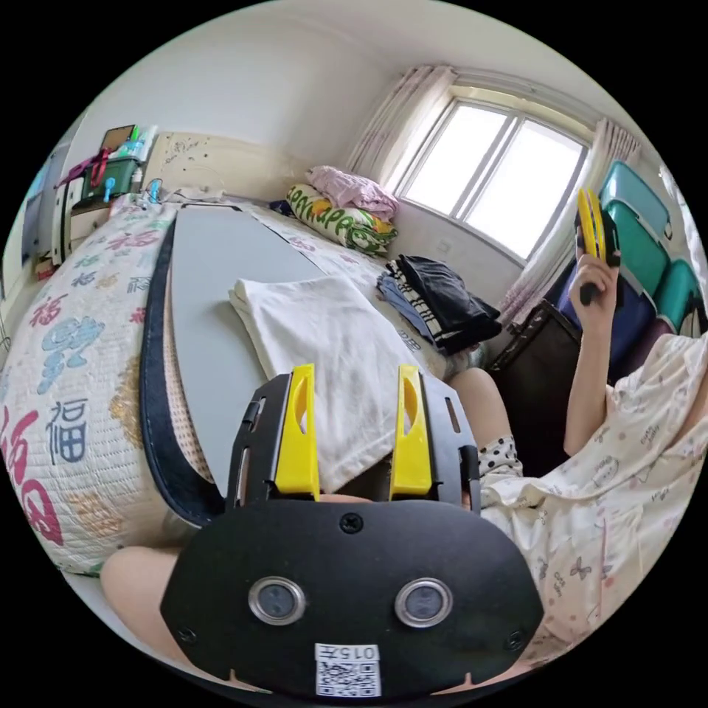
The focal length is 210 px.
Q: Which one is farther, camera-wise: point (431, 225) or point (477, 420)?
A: Point (431, 225).
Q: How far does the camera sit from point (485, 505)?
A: That's 30.3 centimeters.
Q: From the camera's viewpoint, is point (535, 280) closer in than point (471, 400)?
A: No
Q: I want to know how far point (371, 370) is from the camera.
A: I'd say 38.2 centimeters.
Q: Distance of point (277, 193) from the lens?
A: The camera is 189.3 centimeters from point (277, 193).
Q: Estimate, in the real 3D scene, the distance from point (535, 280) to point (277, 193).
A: It's about 273.2 centimeters.
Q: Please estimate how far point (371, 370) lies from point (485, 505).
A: ~36.2 centimeters
